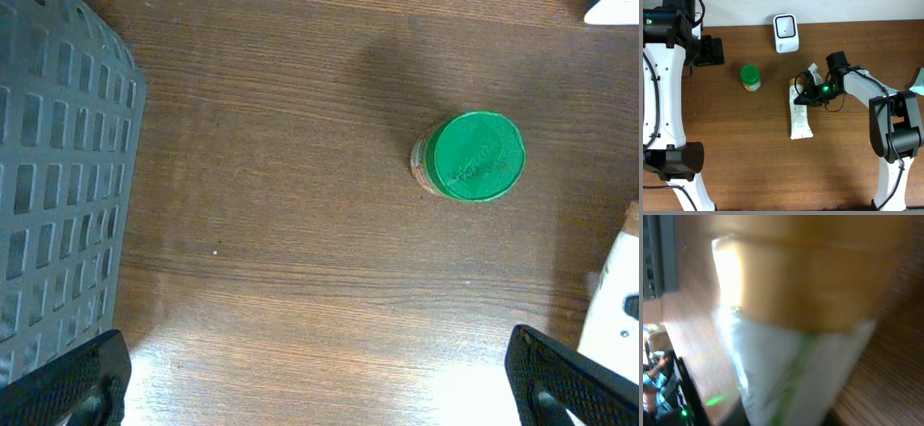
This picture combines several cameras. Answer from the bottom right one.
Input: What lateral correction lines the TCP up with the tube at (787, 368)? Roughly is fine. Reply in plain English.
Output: 5 millimetres to the right to line up with the tube at (787, 368).
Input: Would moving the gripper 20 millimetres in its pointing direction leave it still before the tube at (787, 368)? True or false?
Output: true
